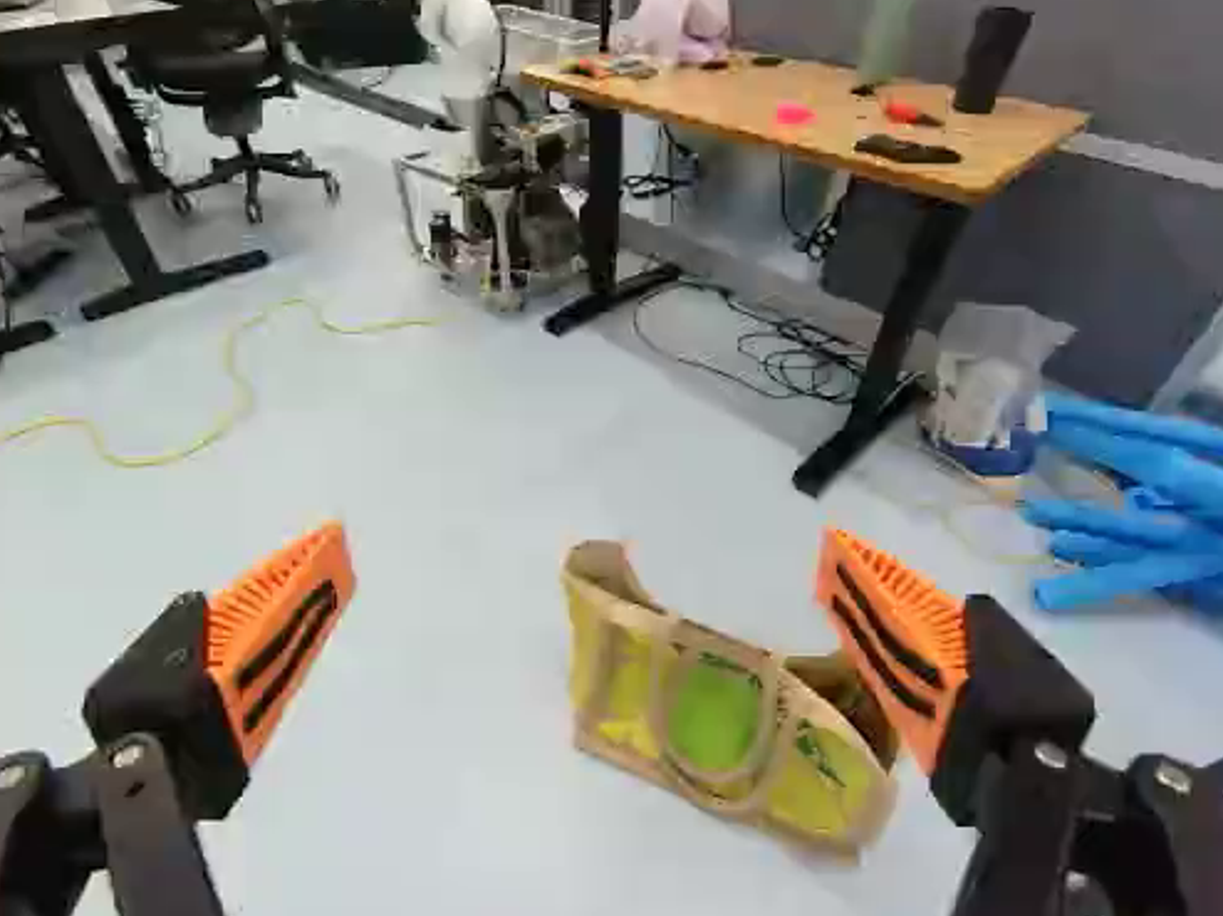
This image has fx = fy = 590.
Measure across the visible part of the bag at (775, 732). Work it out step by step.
Real size: about 43.1 cm
Opposite edges: (570, 631), (892, 790)
Apparent size = sqrt((892 - 570)^2 + (790 - 631)^2) = 359 px
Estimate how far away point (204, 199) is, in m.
2.671
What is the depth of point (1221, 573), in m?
1.006
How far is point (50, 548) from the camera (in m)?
1.207
